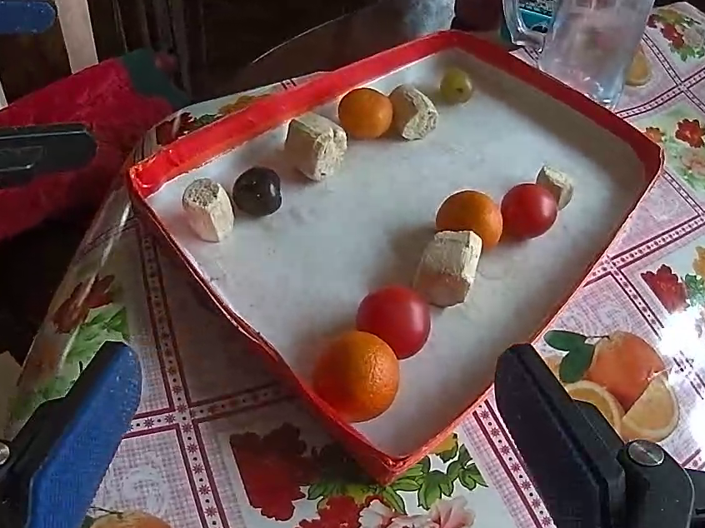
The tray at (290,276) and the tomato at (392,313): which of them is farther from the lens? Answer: tray
